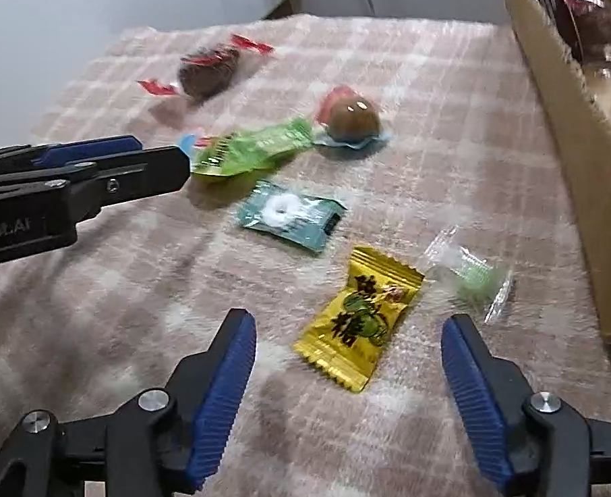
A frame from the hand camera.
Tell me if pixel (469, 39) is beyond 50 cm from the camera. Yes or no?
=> No.
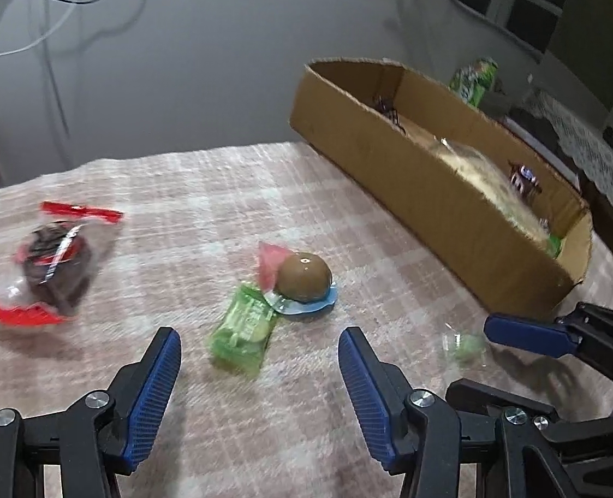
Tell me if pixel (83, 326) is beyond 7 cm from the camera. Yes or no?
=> Yes.
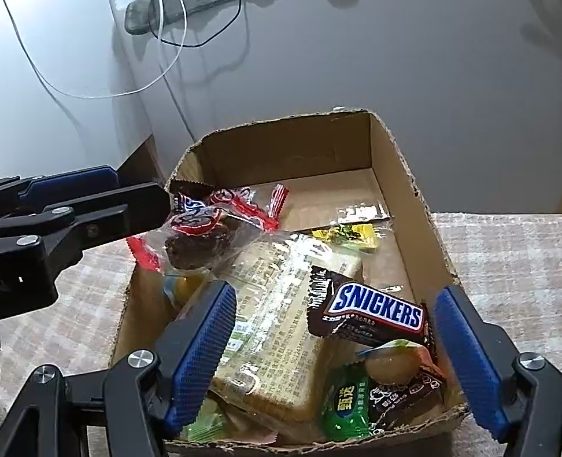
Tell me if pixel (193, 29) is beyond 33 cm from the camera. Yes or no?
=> Yes.
